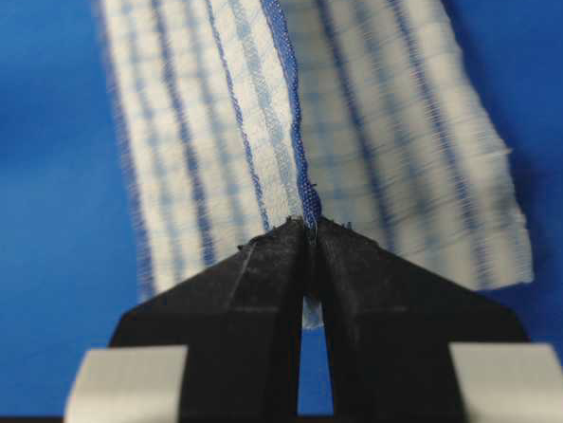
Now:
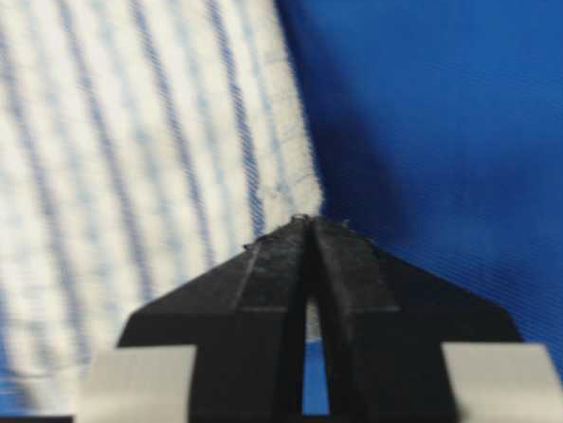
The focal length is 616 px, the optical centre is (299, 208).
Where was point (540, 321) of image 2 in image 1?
out of view
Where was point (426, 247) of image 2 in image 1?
[547, 224]
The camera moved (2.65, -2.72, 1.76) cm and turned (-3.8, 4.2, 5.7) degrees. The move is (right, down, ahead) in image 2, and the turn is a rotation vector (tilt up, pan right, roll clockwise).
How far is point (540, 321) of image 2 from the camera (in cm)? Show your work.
In image 1: out of view, so can't triangulate
Estimated depth ≈ 17.7 cm
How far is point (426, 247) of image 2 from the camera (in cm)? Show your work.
In image 1: (547, 224)
Lens distortion: small
Without the rotation = (547, 224) rotated by (3.8, -4.2, -5.7) degrees = (495, 161)
Disparity in y = 161 - 247 = -86 px
Pixels from centre = 161 - 208 = -47 px
Depth = (focal length * move down - pixels from centre * move ahead) / disparity = (616 * (-2.72) - (-47) * 1.76) / (-86) = (-1675.52 - (-82.72)) / (-86) = -1592.8 / (-86) = 18.5 cm
